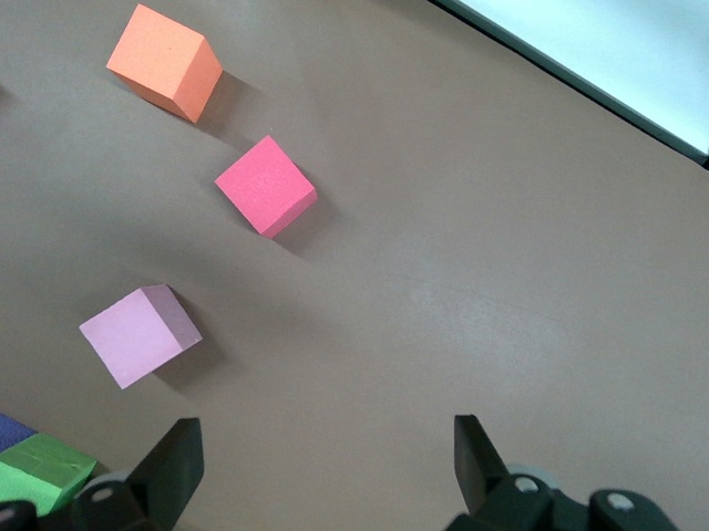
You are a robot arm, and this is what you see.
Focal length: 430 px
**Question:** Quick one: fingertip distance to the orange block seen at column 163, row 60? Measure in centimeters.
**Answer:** 33.0 cm

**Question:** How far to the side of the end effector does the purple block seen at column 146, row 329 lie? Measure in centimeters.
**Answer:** 16.0 cm left

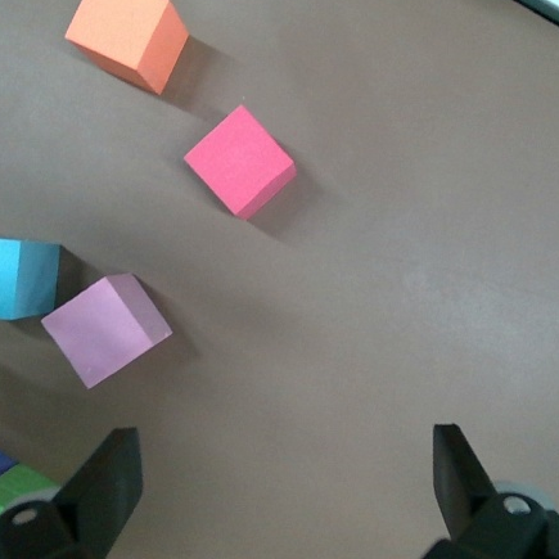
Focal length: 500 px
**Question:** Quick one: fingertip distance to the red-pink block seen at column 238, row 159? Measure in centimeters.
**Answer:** 25.2 cm

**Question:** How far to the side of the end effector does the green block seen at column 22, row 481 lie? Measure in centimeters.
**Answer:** 23.3 cm left

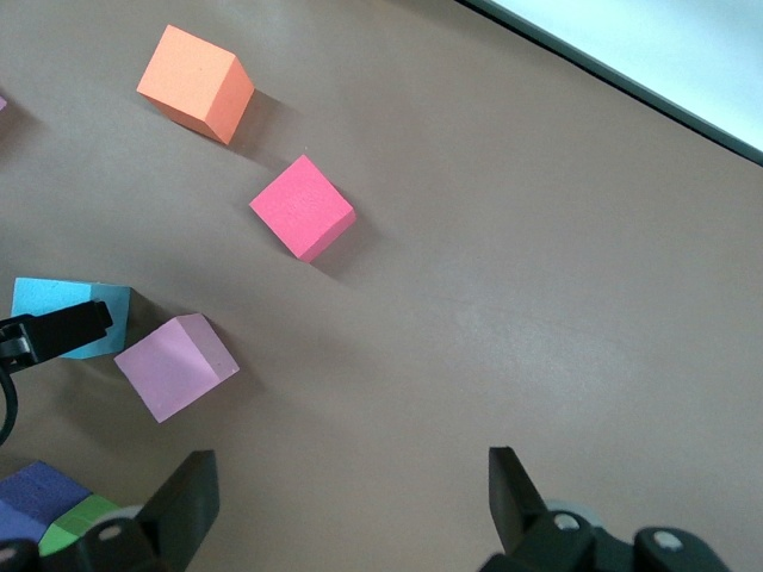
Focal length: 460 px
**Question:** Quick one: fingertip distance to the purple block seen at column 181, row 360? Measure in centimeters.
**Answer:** 24.9 cm

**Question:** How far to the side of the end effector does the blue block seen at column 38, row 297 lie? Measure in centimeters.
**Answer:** 25.9 cm left

